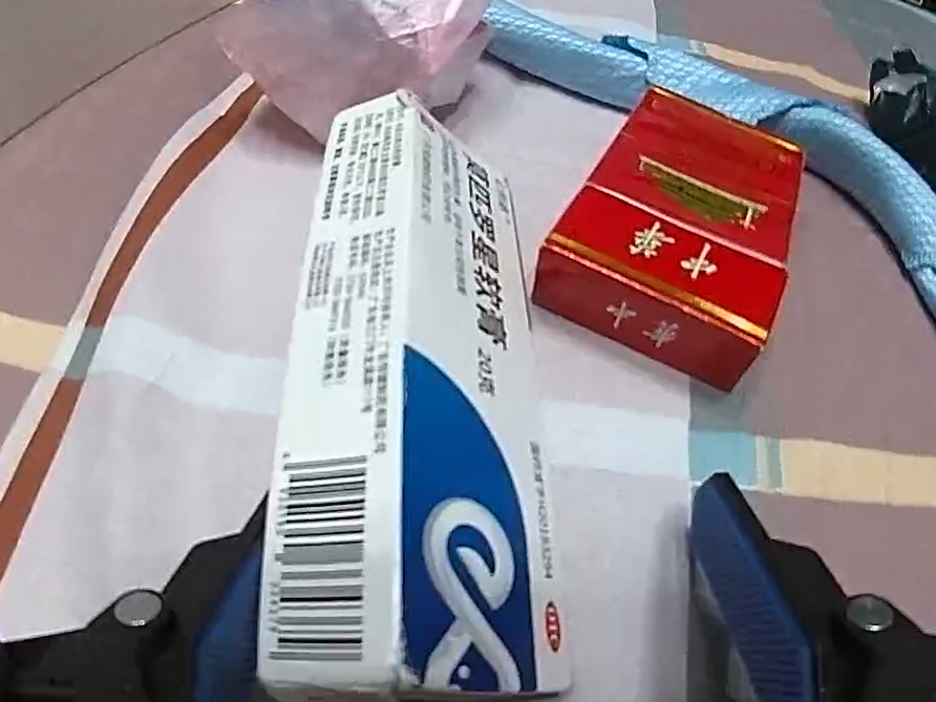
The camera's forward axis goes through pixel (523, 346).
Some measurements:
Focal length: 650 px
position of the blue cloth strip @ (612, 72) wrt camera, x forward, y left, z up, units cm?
(21.8, -3.9, 8.9)
